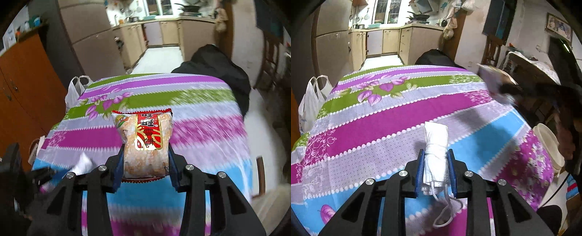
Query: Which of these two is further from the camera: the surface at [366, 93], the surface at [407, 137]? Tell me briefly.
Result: Farther: the surface at [366, 93]
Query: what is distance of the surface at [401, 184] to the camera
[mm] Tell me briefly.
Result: Roughly 68 millimetres from the viewpoint.
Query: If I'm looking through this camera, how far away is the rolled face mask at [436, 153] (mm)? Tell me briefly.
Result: 113 millimetres or so.
